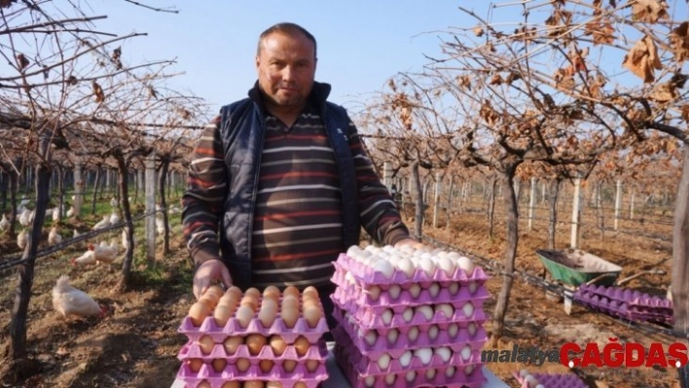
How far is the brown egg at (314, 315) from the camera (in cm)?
131.4
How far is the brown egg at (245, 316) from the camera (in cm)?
130.7
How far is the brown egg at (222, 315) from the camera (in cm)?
130.7
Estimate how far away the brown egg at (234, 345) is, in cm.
127.7
